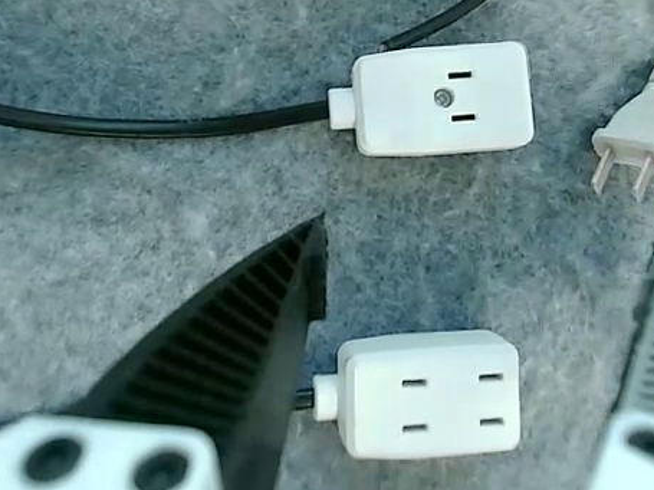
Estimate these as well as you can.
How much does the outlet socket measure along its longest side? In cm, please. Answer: 5.7
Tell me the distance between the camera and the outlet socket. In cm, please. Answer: 17.3
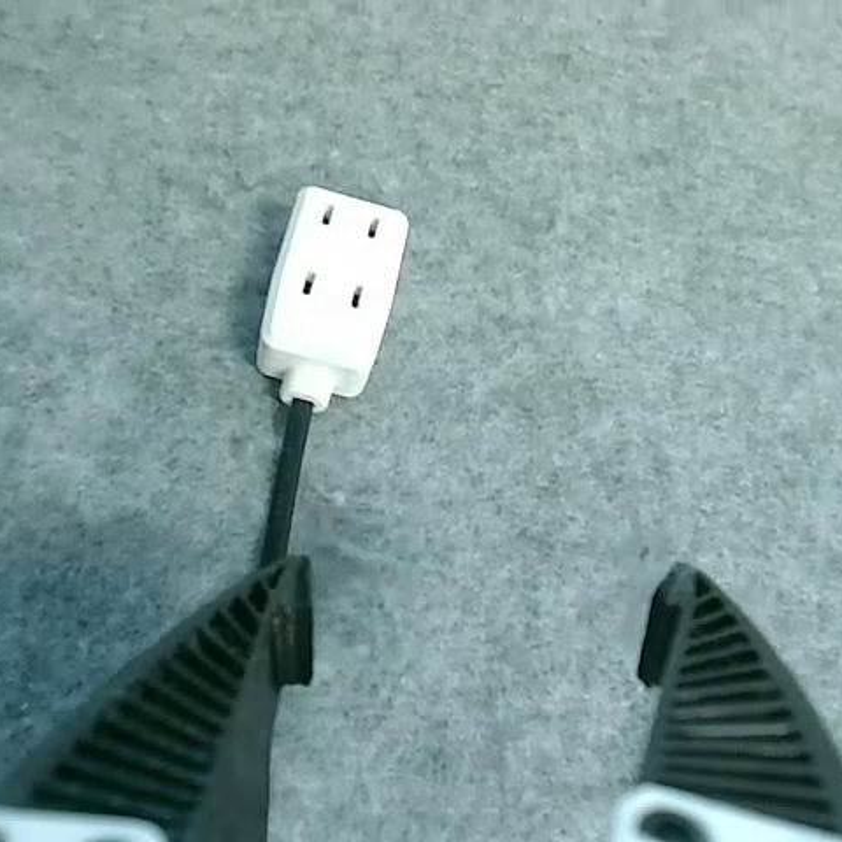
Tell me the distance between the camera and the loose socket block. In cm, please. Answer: 19.5
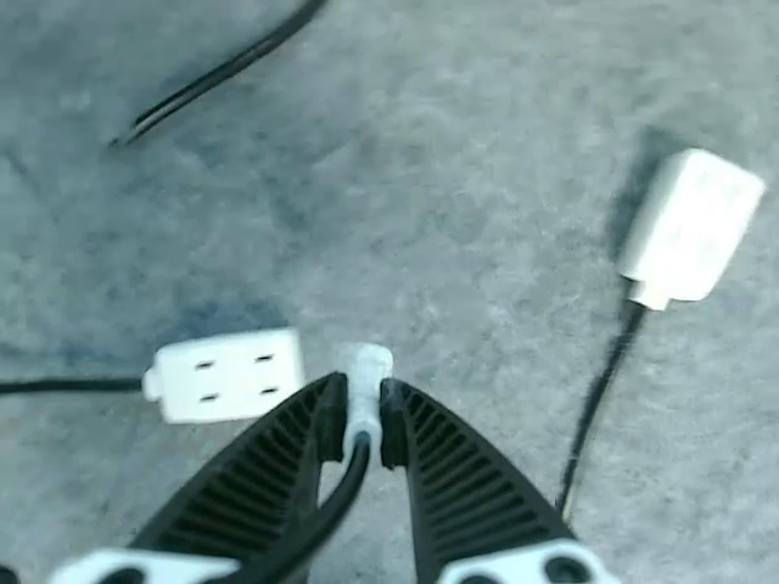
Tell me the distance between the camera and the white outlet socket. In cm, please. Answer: 19.6
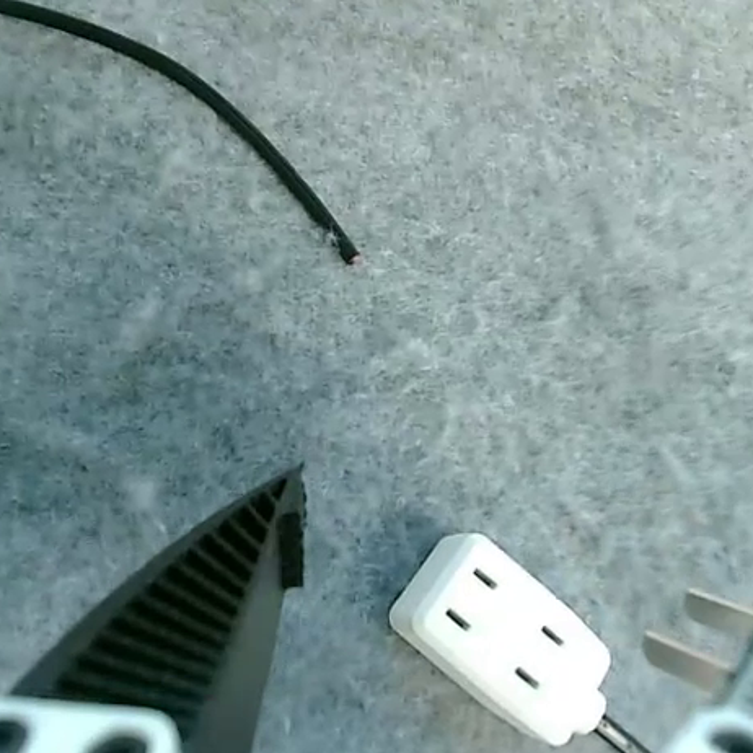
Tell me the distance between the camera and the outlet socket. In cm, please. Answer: 13.3
